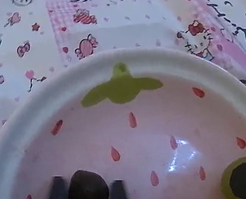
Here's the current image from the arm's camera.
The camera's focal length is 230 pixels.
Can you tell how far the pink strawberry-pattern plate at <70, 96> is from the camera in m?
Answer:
0.125 metres
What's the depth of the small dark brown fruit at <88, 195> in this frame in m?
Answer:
0.106 metres
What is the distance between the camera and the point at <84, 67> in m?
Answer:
0.128 metres
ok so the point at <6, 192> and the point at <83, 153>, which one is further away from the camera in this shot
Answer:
The point at <83, 153>
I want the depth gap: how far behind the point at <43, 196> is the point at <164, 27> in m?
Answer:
0.051 metres
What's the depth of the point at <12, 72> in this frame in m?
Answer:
0.128 metres
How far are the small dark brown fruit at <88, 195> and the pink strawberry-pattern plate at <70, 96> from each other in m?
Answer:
0.053 metres
